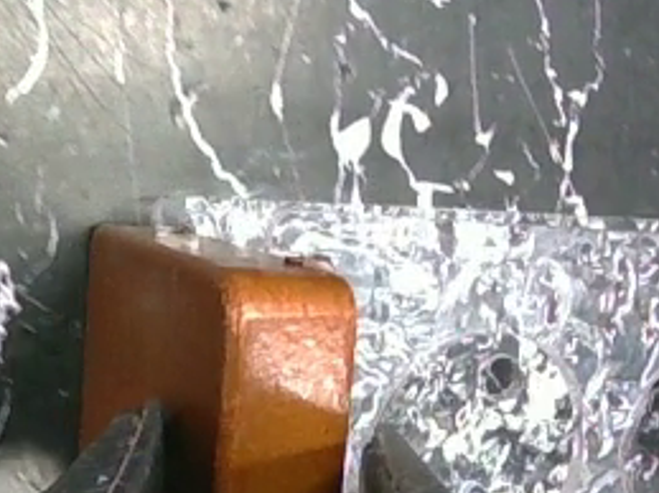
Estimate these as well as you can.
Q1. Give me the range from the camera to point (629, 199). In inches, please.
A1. 9.9 inches

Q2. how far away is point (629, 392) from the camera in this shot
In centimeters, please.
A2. 17.7 centimeters

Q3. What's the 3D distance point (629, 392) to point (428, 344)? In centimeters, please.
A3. 4.2 centimeters

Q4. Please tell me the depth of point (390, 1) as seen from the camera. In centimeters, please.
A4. 21.6 centimeters

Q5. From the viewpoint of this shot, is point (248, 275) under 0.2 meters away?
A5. yes

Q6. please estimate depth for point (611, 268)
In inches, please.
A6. 6.7 inches

